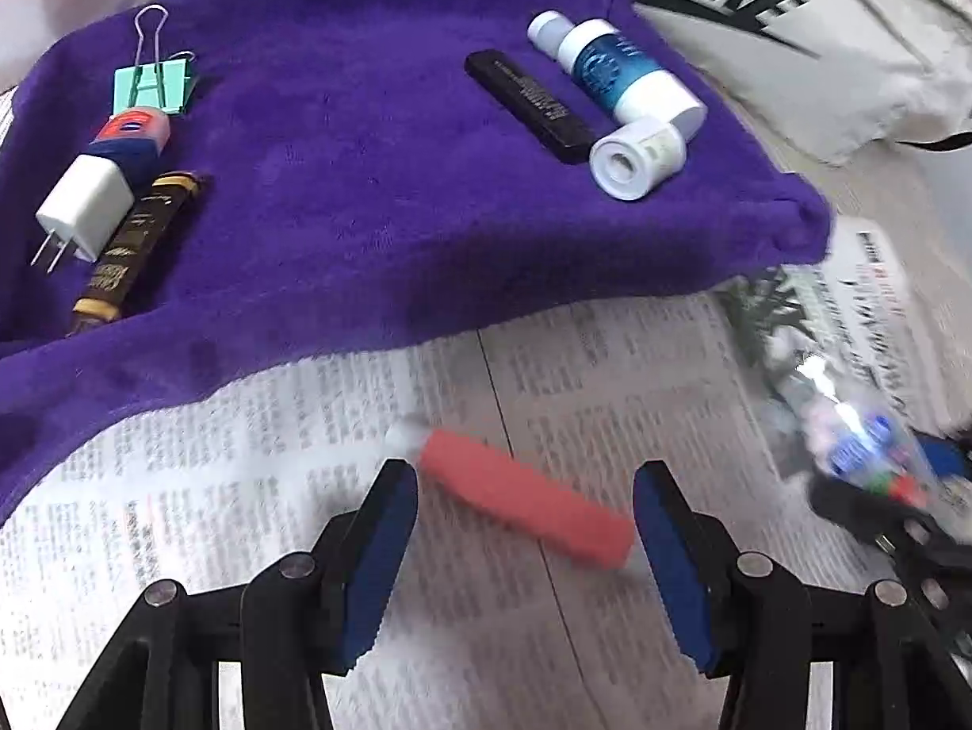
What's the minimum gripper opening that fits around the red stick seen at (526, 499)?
about 0.017m
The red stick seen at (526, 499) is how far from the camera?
about 0.129m
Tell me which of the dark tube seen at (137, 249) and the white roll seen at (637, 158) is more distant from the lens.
the white roll
